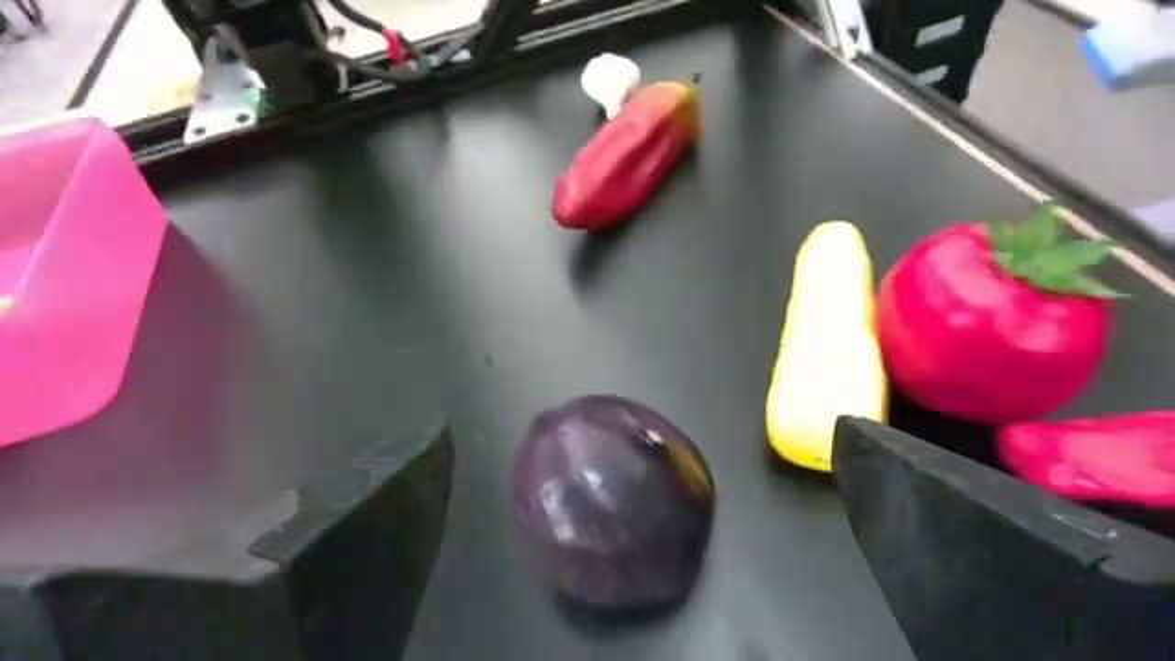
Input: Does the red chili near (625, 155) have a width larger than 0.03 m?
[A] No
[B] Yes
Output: [B] Yes
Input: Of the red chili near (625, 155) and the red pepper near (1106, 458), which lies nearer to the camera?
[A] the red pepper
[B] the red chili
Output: [A] the red pepper
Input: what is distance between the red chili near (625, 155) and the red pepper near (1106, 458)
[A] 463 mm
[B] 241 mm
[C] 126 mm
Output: [B] 241 mm
